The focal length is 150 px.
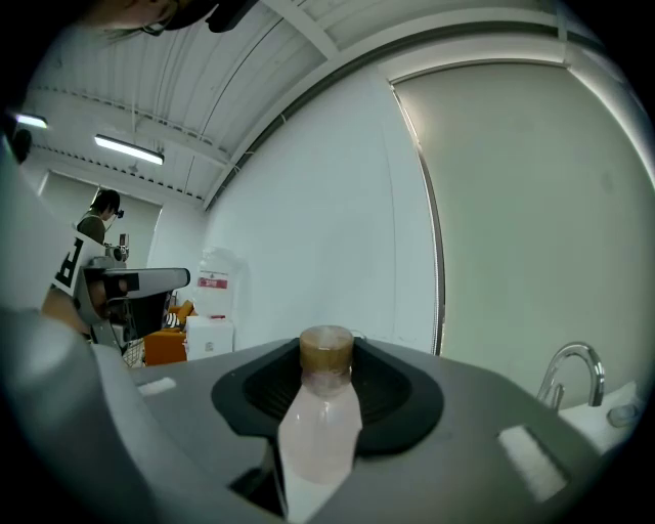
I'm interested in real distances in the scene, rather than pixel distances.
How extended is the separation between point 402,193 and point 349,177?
23.2cm

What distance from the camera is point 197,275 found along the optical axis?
848 mm

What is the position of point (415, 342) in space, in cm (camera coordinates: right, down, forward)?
(20.6, 19.5, 31.8)

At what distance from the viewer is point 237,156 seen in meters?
1.628

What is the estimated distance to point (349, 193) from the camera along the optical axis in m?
0.532

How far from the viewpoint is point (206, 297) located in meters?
0.832

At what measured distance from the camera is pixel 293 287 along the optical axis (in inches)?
24.28

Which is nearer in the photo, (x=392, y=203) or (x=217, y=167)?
(x=392, y=203)

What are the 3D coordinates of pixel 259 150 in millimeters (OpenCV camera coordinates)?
(-820, -1299, 1501)

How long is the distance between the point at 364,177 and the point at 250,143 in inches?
70.92

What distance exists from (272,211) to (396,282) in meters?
0.796

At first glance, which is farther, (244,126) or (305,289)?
(244,126)

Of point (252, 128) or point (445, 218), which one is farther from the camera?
point (252, 128)

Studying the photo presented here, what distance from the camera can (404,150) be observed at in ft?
1.380

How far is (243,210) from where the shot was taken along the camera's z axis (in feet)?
4.137

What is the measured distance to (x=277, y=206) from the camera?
842 millimetres

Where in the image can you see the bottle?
[320, 425]

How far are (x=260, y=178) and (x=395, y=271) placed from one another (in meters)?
1.328
